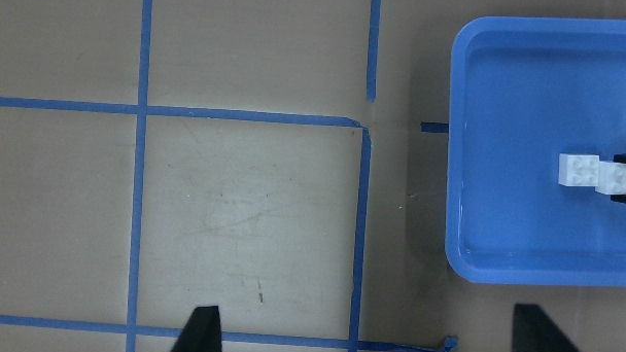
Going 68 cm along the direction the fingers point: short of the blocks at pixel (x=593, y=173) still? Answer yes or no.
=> No.
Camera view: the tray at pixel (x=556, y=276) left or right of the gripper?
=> Right.
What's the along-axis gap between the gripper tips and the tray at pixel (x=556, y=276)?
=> 31.4 cm.
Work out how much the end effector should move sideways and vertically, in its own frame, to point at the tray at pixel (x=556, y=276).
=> Right 21.3 cm, then down 11.8 cm.
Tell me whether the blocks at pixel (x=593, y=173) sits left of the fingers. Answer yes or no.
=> No.
